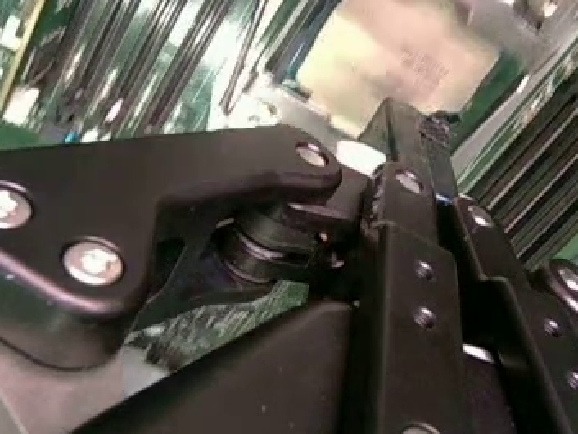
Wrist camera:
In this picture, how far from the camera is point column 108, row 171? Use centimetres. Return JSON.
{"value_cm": 8.5}

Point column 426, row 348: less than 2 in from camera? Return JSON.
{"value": false}

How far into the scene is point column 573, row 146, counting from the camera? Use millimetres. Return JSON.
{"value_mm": 181}

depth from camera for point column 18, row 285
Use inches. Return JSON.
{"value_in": 2.6}

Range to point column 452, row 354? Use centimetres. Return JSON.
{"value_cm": 7.9}

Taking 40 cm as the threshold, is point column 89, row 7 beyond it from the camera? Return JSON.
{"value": false}

